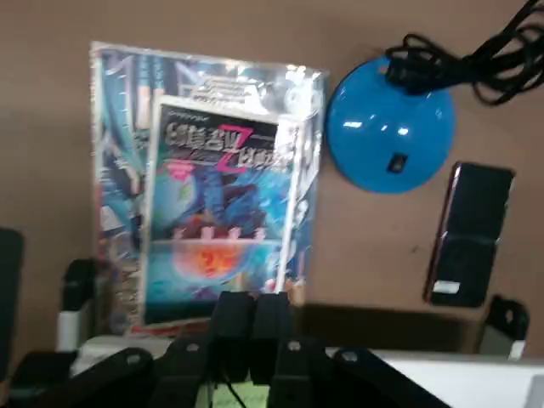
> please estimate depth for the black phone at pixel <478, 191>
367 mm.
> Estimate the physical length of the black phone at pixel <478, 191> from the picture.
166 mm.
